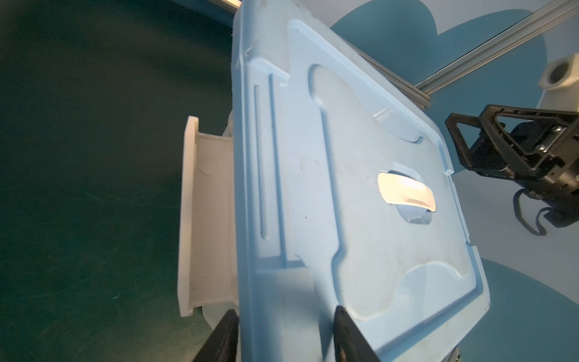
farther of point <344, 142> and point <270, 166>: Point <344, 142>
distance point <328, 312> to point <500, 77>: 718 mm
camera-to-point <334, 195> distance: 120 mm
distance from camera to point <328, 312>: 96 mm
depth of point <281, 46>: 116 mm
point <75, 283> depth estimate: 172 mm
estimated 3D distance, point <270, 166> to point <281, 46>: 70 mm
